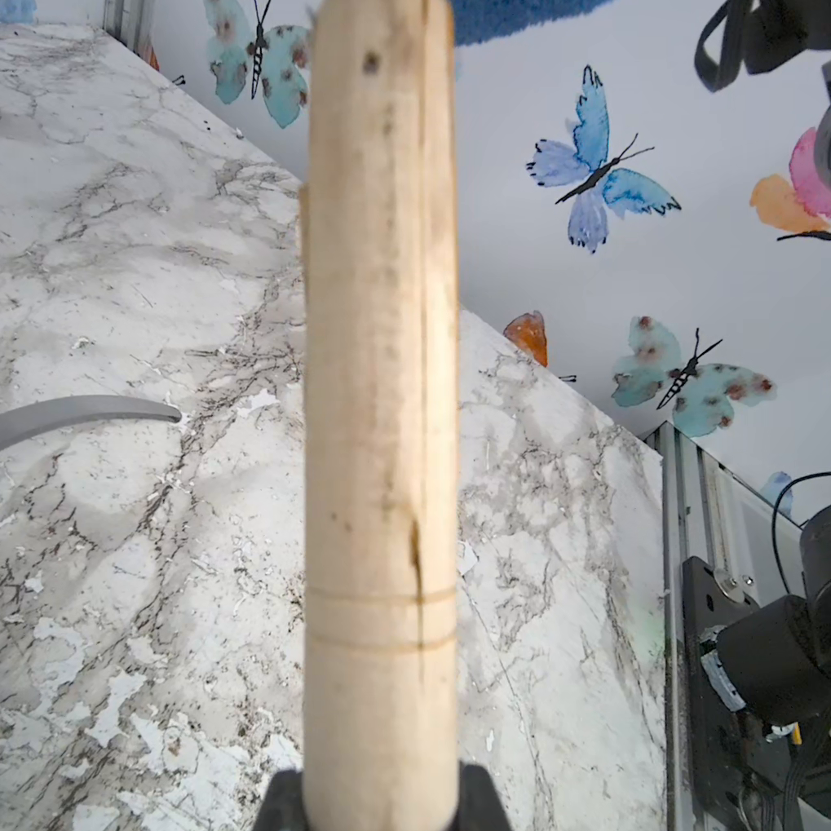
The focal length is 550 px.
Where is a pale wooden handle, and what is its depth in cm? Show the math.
Pixel: (381, 393)
Endpoints: (306, 472), (457, 472)
Span in pixels = 457 - 306 = 151 px
Actual span ~ 2.0 cm
Depth = focal length * actual span / span in pixels = 550 * 2.0 / 151 = 7.3 cm
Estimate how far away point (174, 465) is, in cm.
28.2
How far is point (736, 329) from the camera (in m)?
0.534
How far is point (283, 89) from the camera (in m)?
0.588
